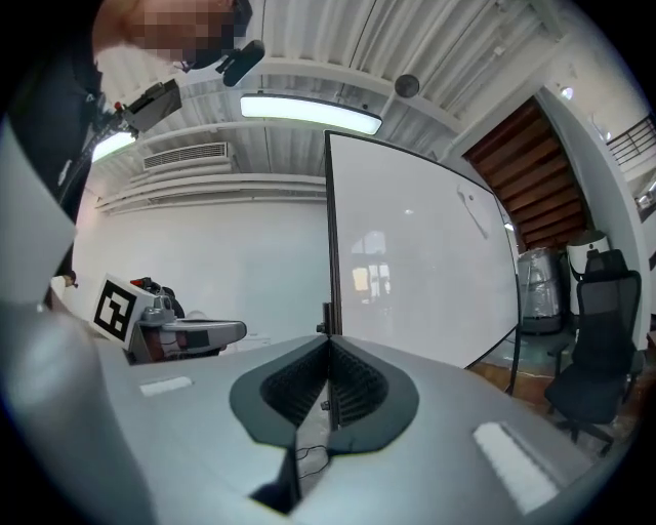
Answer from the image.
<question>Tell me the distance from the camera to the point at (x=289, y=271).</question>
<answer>2.10 meters</answer>
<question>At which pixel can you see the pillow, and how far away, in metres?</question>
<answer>Not in frame</answer>
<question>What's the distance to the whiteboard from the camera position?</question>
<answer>0.42 meters</answer>
